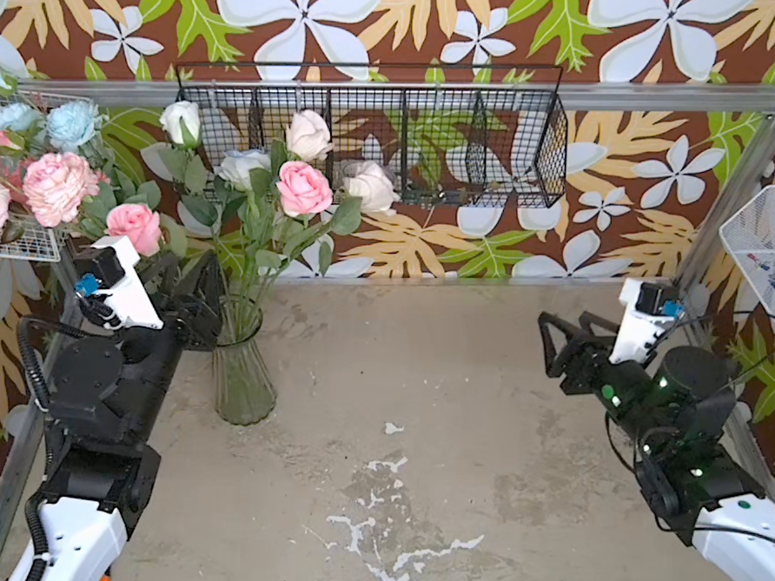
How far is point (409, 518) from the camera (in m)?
0.93
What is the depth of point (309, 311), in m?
1.19
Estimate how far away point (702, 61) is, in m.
0.93
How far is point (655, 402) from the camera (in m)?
0.61
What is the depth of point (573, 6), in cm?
86.6
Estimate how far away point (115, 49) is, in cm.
92.1
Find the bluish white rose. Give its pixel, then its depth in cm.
(235, 166), 81.7 cm
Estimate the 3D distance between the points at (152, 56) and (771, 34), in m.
0.89
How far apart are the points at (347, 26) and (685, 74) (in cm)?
50.6
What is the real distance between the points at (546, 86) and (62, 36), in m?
0.70
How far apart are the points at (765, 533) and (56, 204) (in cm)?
70.6
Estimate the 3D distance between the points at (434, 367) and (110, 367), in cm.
68.0
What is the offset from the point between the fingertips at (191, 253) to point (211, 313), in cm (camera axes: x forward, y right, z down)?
-2.7, 2.7, 6.6
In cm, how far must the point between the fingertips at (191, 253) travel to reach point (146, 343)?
12.2
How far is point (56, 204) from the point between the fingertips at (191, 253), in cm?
13.7
